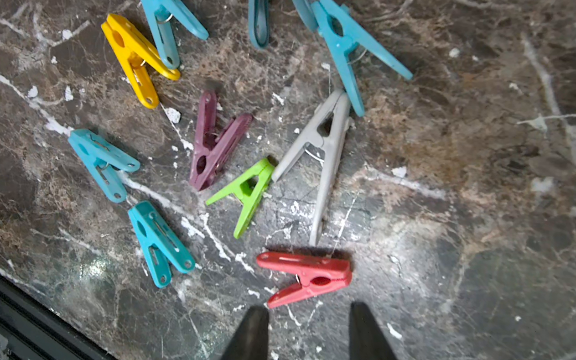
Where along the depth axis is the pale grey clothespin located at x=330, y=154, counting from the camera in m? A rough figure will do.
0.15
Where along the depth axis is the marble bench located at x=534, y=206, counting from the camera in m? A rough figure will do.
0.14
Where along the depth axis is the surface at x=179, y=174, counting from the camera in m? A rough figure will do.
0.21
